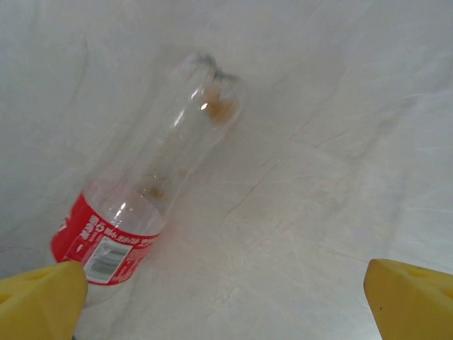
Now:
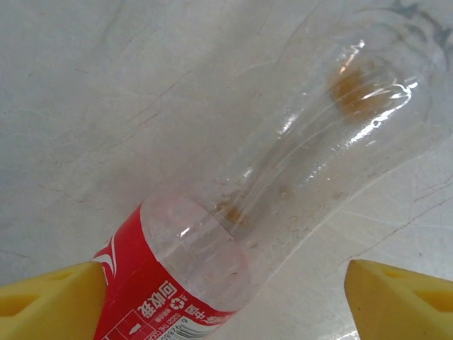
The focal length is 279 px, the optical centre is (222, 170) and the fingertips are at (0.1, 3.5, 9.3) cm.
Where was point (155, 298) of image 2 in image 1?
[88, 226]
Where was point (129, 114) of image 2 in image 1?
[91, 140]
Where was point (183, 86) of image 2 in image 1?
[124, 117]
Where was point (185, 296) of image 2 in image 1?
[103, 222]
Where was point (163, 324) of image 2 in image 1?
[94, 242]
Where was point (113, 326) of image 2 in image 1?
[68, 248]
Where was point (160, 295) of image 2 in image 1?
[90, 224]
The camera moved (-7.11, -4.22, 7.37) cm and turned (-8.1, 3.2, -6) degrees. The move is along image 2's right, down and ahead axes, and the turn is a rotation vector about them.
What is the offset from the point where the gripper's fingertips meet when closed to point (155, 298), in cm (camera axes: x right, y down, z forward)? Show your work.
Match in image 1: (88, 226)
Lens distortion: small
With the camera's turn undone = (88, 226) rotated by (8.1, -3.2, 6) degrees = (67, 172)
Disparity in y = 172 - 298 = -126 px
Pixels from centre = 172 - 170 = 2 px
Depth = (focal length * move down - pixels from centre * move ahead) / disparity = (279 * (-4.22) - 2 * 7.37) / (-126) = (-1177.38 - 14.74) / (-126) = -1192.12 / (-126) = 9.5 cm
Right of the camera = (x - centre x) * depth / focal length = (155 - 222) * 9.5 / 279 = -2.3 cm
Down from the camera = (y - centre y) * depth / focal length = (298 - 170) * 9.5 / 279 = 4.4 cm
From the fingertips = (right, down, depth) - fingertips = (-2.3, 4.4, 9.5) - (0.1, 3.5, 9.3) = (-2.4, 0.9, 0.2) cm
Would the fingertips close on that exact spot? maybe
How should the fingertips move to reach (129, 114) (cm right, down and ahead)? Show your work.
Match in image 1: (91, 140)
Lens distortion: small
With the camera's turn undone = (91, 140) rotated by (8.1, -3.2, 6) degrees = (73, 82)
Disparity in x = 73 - 129 = -56 px
Pixels from centre = 73 - 222 = -149 px
Depth = (focal length * move right - pixels from centre * move ahead) / disparity = (279 * (-7.11) - (-149) * 7.37) / (-56) = (-1983.69 - (-1098.13)) / (-56) = -885.56 / (-56) = 15.8 cm
Right of the camera = (x - centre x) * depth / focal length = (129 - 222) * 15.8 / 279 = -5.3 cm
Down from the camera = (y - centre y) * depth / focal length = (114 - 170) * 15.8 / 279 = -3.2 cm
From the fingertips = (right, down, depth) - fingertips = (-5.3, -3.2, 15.8) - (0.1, 3.5, 9.3) = (-5.4, -6.7, 6.5) cm
Would the fingertips close on that exact spot? no
